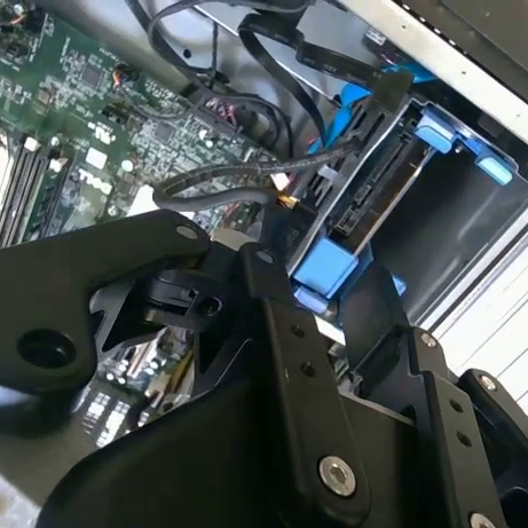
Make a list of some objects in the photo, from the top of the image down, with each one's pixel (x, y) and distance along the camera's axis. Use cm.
- black cable: [329, 62], 15.5 cm
- black cable: [147, 112], 32.2 cm
- black cable: [164, 197], 17.6 cm

